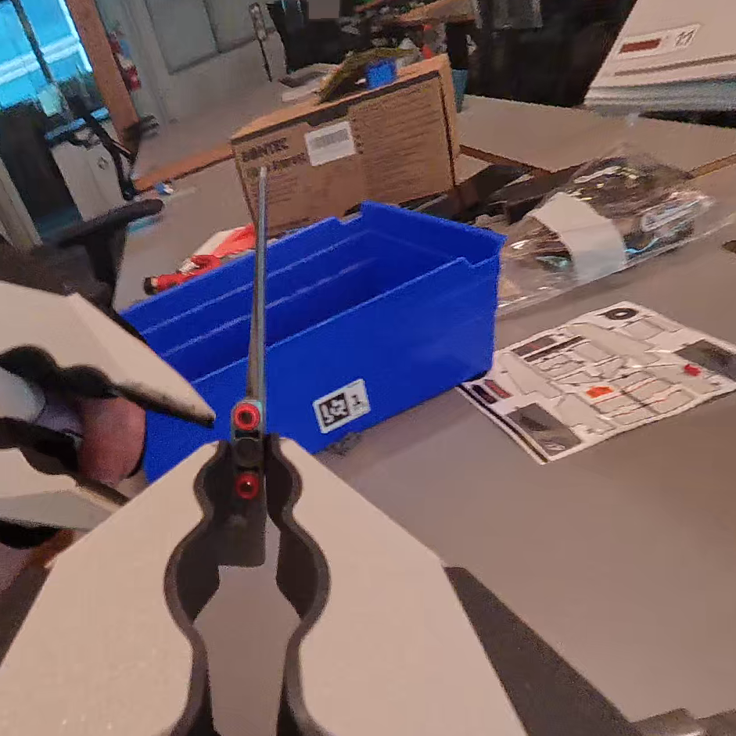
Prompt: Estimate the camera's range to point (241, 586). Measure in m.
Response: About 0.374m

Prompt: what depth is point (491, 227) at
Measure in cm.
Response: About 78.5cm

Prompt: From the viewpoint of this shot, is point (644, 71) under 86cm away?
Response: Yes

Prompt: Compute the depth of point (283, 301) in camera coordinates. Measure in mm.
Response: About 638mm

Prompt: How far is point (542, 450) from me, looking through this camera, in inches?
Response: About 17.2in

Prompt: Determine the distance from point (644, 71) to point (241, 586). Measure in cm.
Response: About 34.2cm

